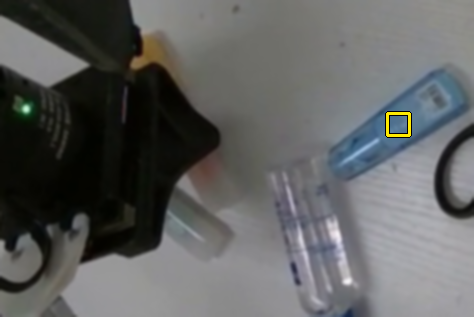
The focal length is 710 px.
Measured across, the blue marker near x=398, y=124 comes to 24 mm.
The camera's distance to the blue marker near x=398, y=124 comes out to 369 mm.
